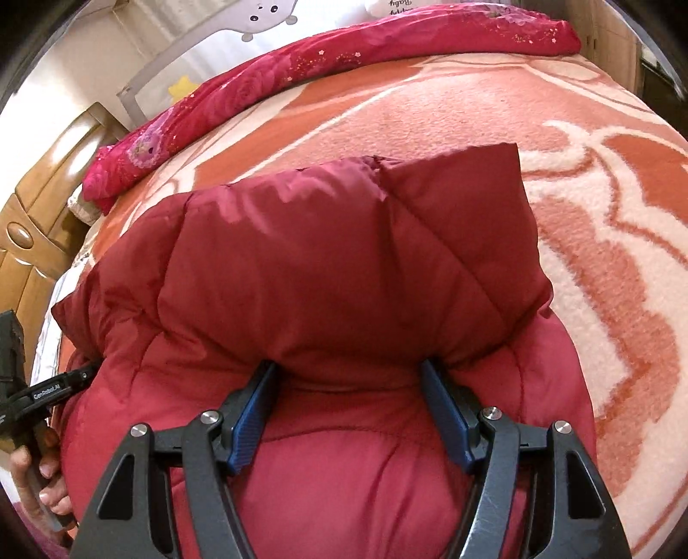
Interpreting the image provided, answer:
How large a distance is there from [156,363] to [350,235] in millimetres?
135

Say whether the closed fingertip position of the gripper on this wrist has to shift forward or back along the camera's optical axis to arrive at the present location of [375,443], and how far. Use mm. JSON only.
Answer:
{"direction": "back", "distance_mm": 24}

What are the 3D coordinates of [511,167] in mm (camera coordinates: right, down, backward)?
(61, -48, -78)

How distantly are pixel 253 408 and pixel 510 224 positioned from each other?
0.118 meters

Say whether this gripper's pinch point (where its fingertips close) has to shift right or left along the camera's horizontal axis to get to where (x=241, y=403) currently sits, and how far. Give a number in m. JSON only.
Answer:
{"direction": "left", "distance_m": 0.040}

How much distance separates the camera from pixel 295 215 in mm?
94

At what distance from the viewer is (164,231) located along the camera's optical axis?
0.110 metres

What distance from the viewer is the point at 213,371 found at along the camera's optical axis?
122 mm

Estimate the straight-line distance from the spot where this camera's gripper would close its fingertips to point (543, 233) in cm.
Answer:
15.7

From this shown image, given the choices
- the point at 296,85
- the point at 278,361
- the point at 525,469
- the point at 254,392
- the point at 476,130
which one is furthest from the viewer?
the point at 296,85

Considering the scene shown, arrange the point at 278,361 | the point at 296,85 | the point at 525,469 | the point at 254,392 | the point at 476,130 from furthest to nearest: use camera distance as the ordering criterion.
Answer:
1. the point at 296,85
2. the point at 476,130
3. the point at 278,361
4. the point at 254,392
5. the point at 525,469

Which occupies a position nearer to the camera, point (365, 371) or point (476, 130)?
point (365, 371)

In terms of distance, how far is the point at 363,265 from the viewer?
94 millimetres

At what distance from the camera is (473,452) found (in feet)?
0.206

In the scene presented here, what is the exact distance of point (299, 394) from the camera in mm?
122

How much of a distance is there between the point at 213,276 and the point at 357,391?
0.085m

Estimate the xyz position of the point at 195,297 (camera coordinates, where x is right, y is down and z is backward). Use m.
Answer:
(-0.071, 0.001, -0.108)

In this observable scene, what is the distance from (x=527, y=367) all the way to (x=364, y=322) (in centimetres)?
8.1

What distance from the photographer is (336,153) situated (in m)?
0.260

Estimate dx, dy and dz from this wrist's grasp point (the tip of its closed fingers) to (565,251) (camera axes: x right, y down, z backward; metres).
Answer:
(0.147, -0.066, -0.005)

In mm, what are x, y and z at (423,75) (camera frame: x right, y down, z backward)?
(129, -378, -326)

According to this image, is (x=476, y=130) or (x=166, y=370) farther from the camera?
(x=476, y=130)

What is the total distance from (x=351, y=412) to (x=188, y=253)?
0.106 m

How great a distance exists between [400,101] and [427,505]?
406 mm

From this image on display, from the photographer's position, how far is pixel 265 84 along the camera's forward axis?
472 mm

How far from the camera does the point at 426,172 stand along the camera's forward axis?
0.282 ft

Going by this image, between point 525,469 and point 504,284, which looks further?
point 504,284
